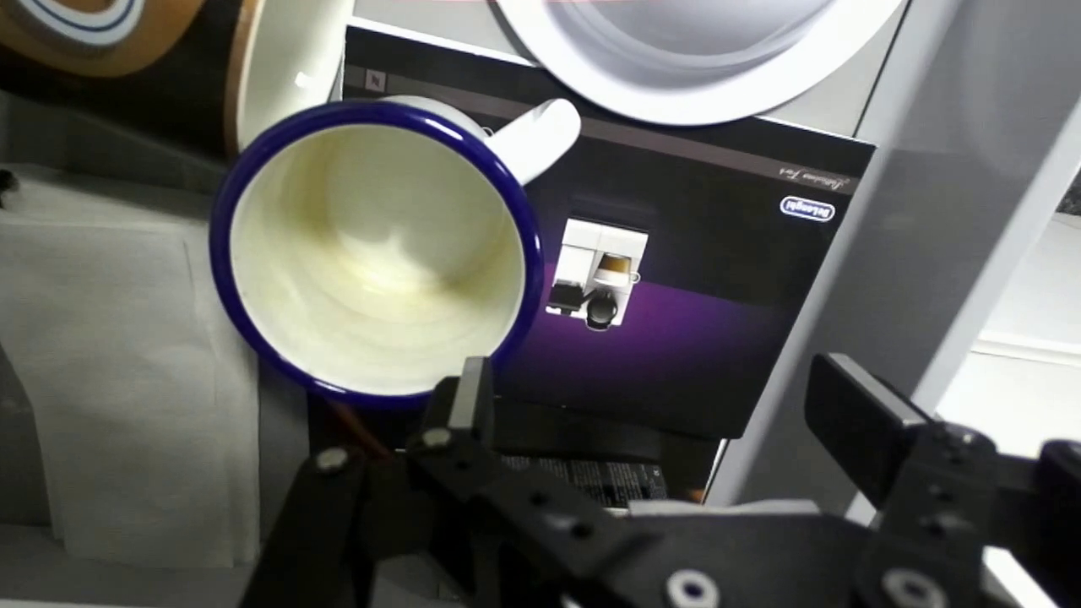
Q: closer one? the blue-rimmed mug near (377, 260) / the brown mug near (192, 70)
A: the brown mug
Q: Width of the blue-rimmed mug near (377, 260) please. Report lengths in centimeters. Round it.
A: roughly 9 cm
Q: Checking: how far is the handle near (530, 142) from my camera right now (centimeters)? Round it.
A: roughly 16 cm
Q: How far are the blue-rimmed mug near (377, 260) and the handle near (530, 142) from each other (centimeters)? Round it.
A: roughly 11 cm
